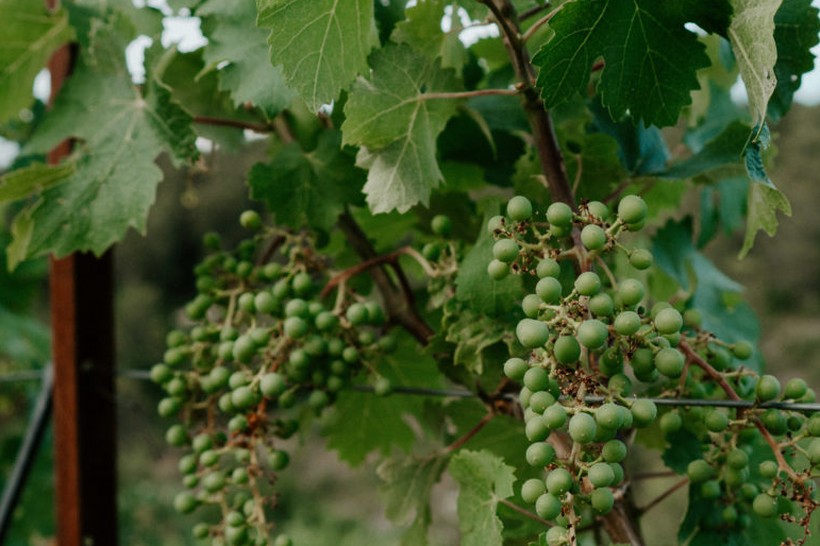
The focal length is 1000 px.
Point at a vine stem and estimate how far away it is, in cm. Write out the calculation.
Position in the image: (737, 397)
Edges: (683, 340), (800, 482)
Size in pixels = sqrt((800 - 683)^2 + (482 - 340)^2) = 184 px
Actual size: about 6.8 cm
Depth = focal length * actual size / size in pixels = 1000 * 6.8 / 184 = 37.0 cm
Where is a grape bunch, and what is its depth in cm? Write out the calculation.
Position in the image: (621, 385)
Edges: (504, 215), (791, 542)
Size in pixels = sqrt((791 - 504)^2 + (542 - 215)^2) = 435 px
Actual size: about 14.8 cm
Depth = focal length * actual size / size in pixels = 1000 * 14.8 / 435 = 34.0 cm
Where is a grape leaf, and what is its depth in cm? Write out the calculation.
Position in the image: (102, 165)
Edges: (15, 263), (154, 78)
Size in pixels = sqrt((154 - 15)^2 + (263 - 78)^2) = 231 px
Actual size: about 10.3 cm
Depth = focal length * actual size / size in pixels = 1000 * 10.3 / 231 = 44.6 cm
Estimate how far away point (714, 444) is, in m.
0.38
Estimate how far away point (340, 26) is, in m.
0.35
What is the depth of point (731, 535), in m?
0.41
